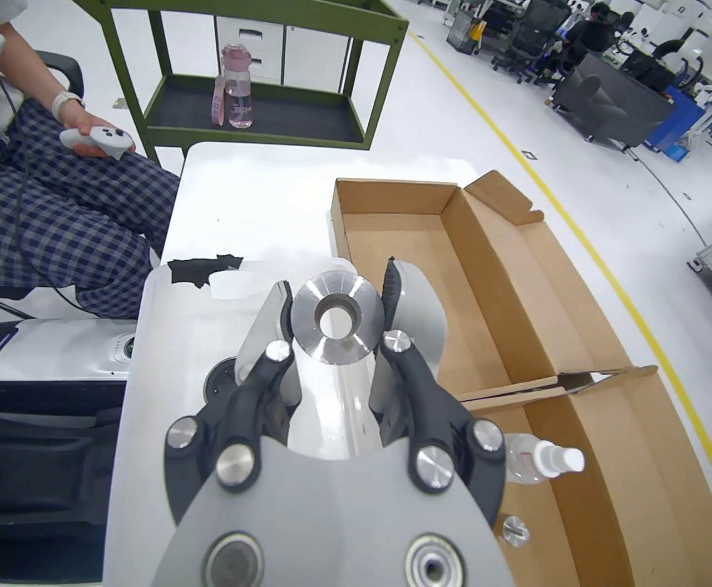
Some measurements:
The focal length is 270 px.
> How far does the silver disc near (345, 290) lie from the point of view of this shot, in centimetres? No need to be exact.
approx. 11 centimetres
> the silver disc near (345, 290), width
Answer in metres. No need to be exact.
approx. 0.04 metres
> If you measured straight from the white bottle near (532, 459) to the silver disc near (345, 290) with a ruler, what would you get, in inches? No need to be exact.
approx. 8 inches
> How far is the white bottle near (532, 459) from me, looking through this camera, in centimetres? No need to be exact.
approx. 19 centimetres
